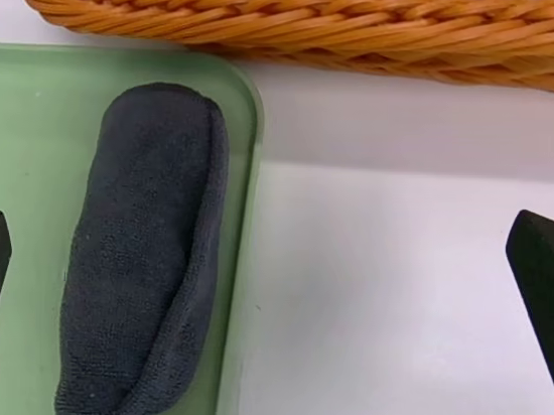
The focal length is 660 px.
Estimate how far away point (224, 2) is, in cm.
20.2
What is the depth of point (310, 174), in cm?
28.2
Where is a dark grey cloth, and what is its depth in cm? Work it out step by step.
Location: (147, 235)
Edge pixels: (72, 247), (217, 270)
Size in pixels = sqrt((217 - 72)**2 + (270 - 247)**2) = 147 px
Real size ~ 5.3 cm
Depth = focal length * real size / size in pixels = 660 * 5.3 / 147 = 23.8 cm
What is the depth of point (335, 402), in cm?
25.5
